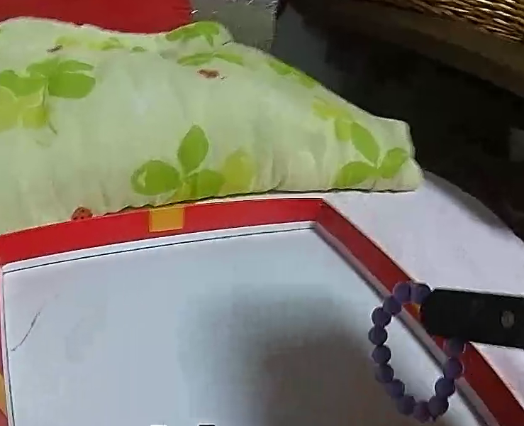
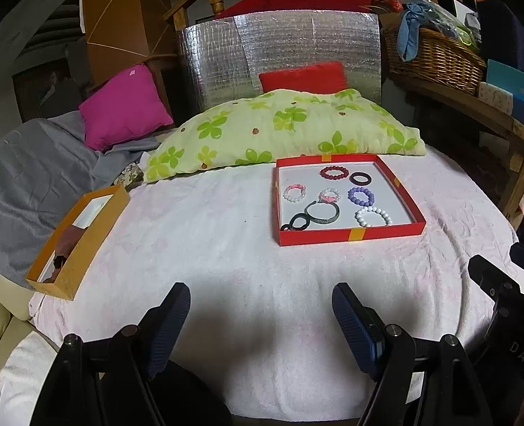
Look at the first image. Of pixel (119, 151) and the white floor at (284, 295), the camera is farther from pixel (119, 151).
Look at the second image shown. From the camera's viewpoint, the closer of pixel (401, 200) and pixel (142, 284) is pixel (142, 284).
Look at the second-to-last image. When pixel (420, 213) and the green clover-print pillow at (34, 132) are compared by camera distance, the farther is pixel (420, 213).
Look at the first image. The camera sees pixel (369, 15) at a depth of 0.751 meters.
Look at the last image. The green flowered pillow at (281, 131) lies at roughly 0.579 meters from the camera.
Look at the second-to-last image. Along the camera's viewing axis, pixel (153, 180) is 0.357 meters out.
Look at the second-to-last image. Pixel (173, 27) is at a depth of 0.810 meters.
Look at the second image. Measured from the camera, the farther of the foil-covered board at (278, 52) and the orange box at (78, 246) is the foil-covered board.
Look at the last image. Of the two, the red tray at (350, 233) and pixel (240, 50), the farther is pixel (240, 50).
